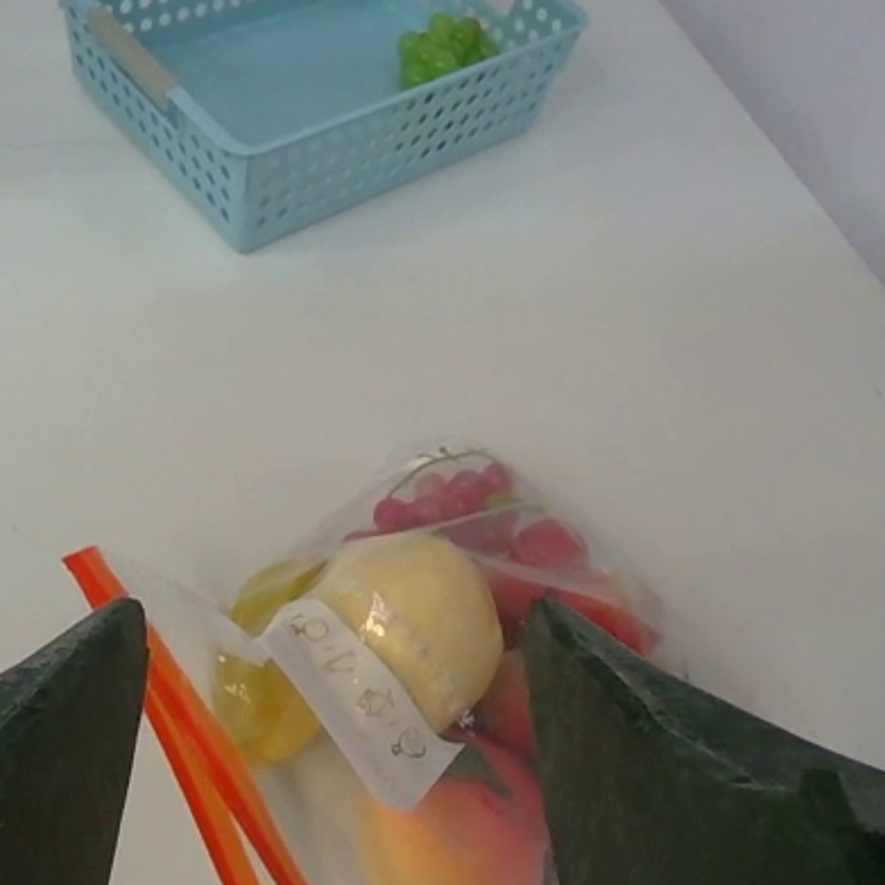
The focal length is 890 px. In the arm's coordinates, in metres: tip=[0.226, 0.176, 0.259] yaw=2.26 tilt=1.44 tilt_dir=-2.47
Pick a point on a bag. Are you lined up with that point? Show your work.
Bag: pixel (340, 711)
Where the gripper would land if lowered vertically: (276, 801)
Offset right in the image: about 0.021 m
Offset up in the image: about 0.035 m
Image right, in the arm's axes = (cos(yaw), sin(yaw)) = (cos(2.26), sin(2.26)) = (-0.636, 0.772)
Image up, in the arm's axes = (-sin(yaw), cos(yaw)) = (-0.772, -0.636)
Move = offset right * image right + offset up * image up = 0.021 * (-0.636, 0.772) + 0.035 * (-0.772, -0.636) = (-0.040, -0.006) m
Goal = tip + move = (0.226, 0.176) + (-0.040, -0.006) = (0.186, 0.170) m
Distance to move = sqrt((-0.040)^2 + (-0.006)^2) = 0.040 m
Lined up (within 0.02 m)? 0.040 >= 0.02, so no
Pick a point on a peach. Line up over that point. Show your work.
Peach: pixel (456, 868)
Where the gripper would land if lowered vertically: (276, 801)
Offset right in the image: about 0.068 m
Offset up in the image: about -0.007 m
Image right, in the arm's axes = (cos(yaw), sin(yaw)) = (cos(2.26), sin(2.26)) = (-0.636, 0.772)
Image up, in the arm's axes = (-sin(yaw), cos(yaw)) = (-0.772, -0.636)
Move = offset right * image right + offset up * image up = 0.068 * (-0.636, 0.772) + (-0.007) * (-0.772, -0.636) = (-0.038, 0.057) m
Goal = tip + move = (0.226, 0.176) + (-0.038, 0.057) = (0.188, 0.233) m
Distance to move = sqrt((-0.038)^2 + 0.057^2) = 0.069 m
Lined up to begin with (within 0.02 m)? 0.069 >= 0.02, so no
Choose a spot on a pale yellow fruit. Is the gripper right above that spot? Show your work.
Pale yellow fruit: pixel (415, 598)
Where the gripper would land if lowered vertically: (276, 801)
Offset right in the image: about 0.048 m
Offset up in the image: about 0.077 m
Image right, in the arm's axes = (cos(yaw), sin(yaw)) = (cos(2.26), sin(2.26)) = (-0.636, 0.772)
Image up, in the arm's axes = (-sin(yaw), cos(yaw)) = (-0.772, -0.636)
Move = offset right * image right + offset up * image up = 0.048 * (-0.636, 0.772) + 0.077 * (-0.772, -0.636) = (-0.090, -0.012) m
Goal = tip + move = (0.226, 0.176) + (-0.090, -0.012) = (0.136, 0.164) m
Distance to move = sqrt((-0.090)^2 + (-0.012)^2) = 0.091 m
Lined up (within 0.02 m)? 0.091 >= 0.02, so no
